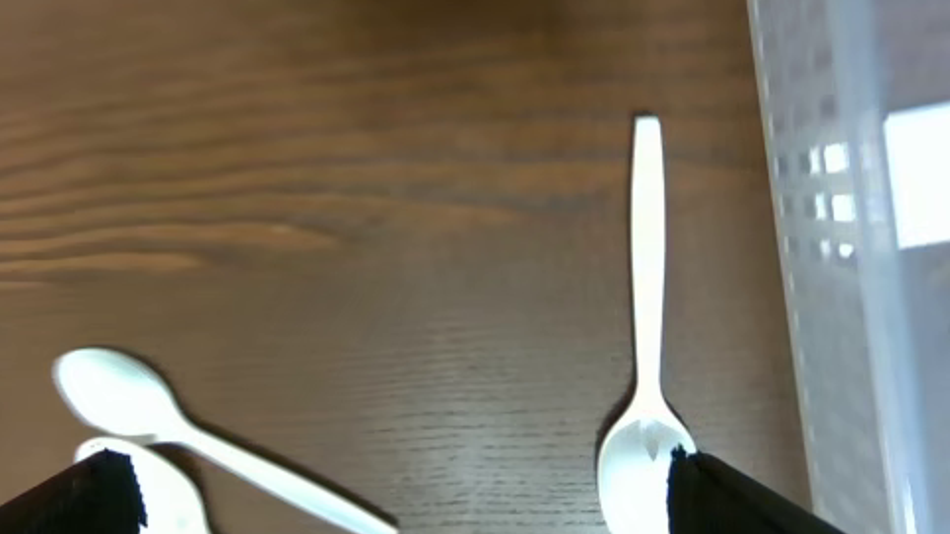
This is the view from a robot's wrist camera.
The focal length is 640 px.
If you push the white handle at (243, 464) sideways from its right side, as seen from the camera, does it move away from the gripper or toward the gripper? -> Away from the gripper
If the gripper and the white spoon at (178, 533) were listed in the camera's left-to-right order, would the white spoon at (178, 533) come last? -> No
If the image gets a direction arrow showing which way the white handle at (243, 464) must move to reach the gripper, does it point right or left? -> Right
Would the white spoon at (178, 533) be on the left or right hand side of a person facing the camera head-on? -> Right
